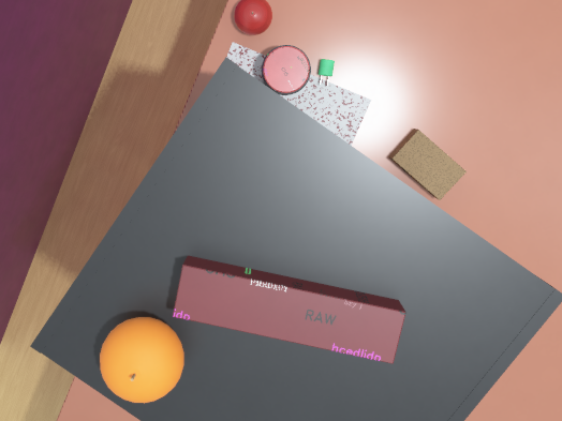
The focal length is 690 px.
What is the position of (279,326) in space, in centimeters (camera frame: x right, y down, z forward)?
(-0.2, 9.8, 58.6)

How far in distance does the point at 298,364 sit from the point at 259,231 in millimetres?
128

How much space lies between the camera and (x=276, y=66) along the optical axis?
1124 millimetres

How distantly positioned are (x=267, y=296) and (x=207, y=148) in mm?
138

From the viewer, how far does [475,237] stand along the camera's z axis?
61.3cm

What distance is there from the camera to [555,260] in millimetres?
1284

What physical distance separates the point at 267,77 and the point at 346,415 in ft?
2.100

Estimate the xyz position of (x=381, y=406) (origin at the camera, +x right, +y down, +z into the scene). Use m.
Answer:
(0.091, 0.179, 0.637)

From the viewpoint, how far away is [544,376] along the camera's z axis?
1.319 metres

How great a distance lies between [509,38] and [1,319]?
156.0 cm

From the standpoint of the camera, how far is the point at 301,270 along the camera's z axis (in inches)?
24.26

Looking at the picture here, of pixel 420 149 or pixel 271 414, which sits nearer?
pixel 271 414

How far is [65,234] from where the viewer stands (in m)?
2.030

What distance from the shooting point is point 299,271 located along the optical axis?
616 millimetres

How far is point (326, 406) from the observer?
2.090ft

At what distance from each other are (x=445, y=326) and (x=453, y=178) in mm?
629

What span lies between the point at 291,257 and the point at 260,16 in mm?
652

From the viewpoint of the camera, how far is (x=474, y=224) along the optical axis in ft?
4.173

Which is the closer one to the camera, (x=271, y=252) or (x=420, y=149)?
(x=271, y=252)

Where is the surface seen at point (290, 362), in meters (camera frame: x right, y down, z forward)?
(0.008, 0.138, 0.630)
